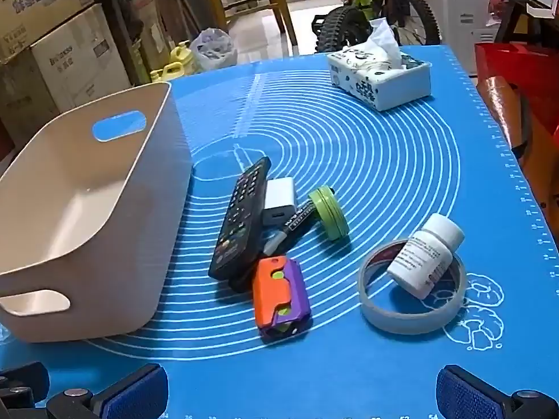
(1) What's the span of the pill bottle at (425, 257) along its longest direction, in cm? Format: JSON
Solution: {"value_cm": 6.4}
(2) Can you estimate how wide the pill bottle at (425, 257) actually is, in cm? Format: JSON
Solution: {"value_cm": 3.7}
(3) Based on this photo, what's the distance between the remote control at (238, 247) and the cream plastic bin at (86, 172), in cm? Format: JSON
Solution: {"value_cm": 32.9}
(4) Does the pill bottle at (425, 257) or the cream plastic bin at (86, 172) sit farther from the camera? Format: JSON
Solution: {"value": "cream plastic bin"}
